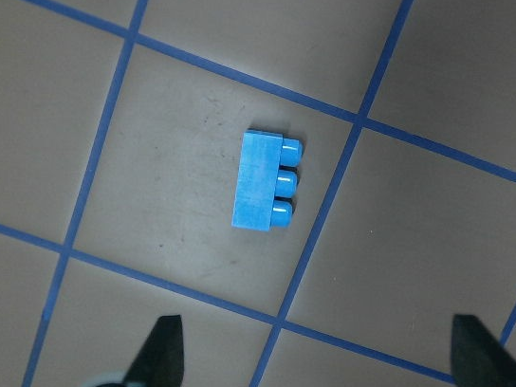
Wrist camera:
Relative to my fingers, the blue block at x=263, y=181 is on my left.
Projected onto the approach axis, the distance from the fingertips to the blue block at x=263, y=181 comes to 27 centimeters.
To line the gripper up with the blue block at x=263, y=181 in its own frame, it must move 1 centimeter up.
